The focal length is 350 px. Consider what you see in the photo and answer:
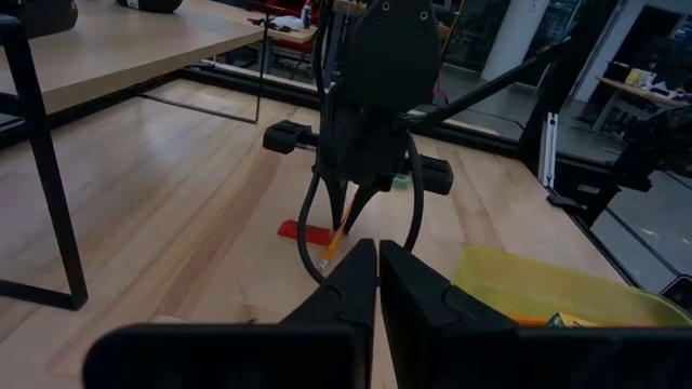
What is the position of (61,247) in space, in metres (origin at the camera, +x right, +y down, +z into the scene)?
(-0.182, 0.032, 0.220)

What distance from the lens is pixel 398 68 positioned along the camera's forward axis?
22.4 cm

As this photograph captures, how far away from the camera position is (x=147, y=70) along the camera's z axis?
260mm

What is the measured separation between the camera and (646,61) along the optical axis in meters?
4.175

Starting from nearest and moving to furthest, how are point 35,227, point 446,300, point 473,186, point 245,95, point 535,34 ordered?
1. point 446,300
2. point 35,227
3. point 473,186
4. point 245,95
5. point 535,34

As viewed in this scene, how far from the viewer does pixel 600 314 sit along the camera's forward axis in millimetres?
359

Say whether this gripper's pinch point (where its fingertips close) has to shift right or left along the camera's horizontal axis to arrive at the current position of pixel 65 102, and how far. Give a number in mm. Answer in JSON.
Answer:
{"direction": "left", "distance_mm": 168}

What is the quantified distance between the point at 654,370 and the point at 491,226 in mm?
473

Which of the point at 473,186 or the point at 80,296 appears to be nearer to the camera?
the point at 80,296

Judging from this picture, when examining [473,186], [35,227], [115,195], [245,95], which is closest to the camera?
[35,227]

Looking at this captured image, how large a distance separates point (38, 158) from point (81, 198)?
0.183 meters

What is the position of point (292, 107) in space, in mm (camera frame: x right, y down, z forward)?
(-116, -187, 724)

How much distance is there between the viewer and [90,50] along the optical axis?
0.262m

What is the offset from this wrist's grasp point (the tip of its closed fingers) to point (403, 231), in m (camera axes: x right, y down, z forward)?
(0.056, 0.022, 0.312)

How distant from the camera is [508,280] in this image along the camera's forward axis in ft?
1.169

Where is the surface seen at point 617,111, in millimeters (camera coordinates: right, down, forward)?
(3403, -1089, 4374)

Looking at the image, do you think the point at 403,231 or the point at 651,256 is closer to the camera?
the point at 403,231

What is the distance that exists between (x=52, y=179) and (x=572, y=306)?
0.449m

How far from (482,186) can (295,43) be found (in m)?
2.029

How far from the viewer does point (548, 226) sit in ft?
1.708

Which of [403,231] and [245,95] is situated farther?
[245,95]

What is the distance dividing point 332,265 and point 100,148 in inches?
12.80

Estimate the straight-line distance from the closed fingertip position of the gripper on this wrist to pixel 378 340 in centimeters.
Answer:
19.9

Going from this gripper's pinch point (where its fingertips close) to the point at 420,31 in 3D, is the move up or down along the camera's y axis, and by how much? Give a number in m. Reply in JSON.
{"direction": "up", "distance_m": 0.123}

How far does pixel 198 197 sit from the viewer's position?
1.273 ft

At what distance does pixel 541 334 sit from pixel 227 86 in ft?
2.602

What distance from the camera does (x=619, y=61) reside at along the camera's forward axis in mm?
4289
